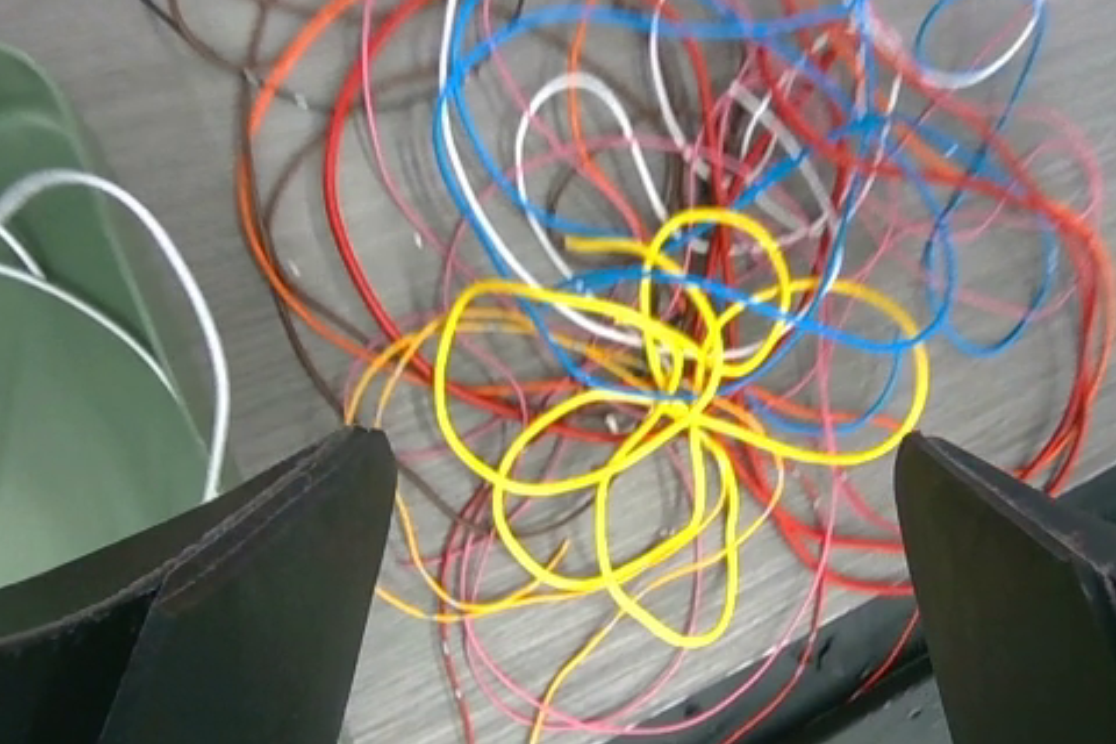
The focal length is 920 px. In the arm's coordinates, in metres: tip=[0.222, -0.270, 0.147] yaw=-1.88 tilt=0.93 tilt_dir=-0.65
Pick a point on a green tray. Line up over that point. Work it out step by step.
Green tray: at (73, 454)
Going straight down, the gripper lands at: (462, 397)
Offset right in the picture ~ -0.098 m
Offset up in the picture ~ -0.012 m
Picture right, in the arm's axes = (cos(yaw), sin(yaw)) = (cos(-1.88), sin(-1.88)) = (-0.304, -0.953)
Picture up, in the arm's axes = (-sin(yaw), cos(yaw)) = (0.953, -0.304)
Move = offset right * picture right + offset up * picture up = -0.098 * (-0.304, -0.953) + (-0.012) * (0.953, -0.304) = (0.018, 0.097) m
Target = tip + move = (0.222, -0.270) + (0.018, 0.097) = (0.240, -0.173) m
Distance to move = sqrt(0.018**2 + 0.097**2) = 0.099 m
Lined up before the move (within 0.02 m)? 0.099 >= 0.02, so no
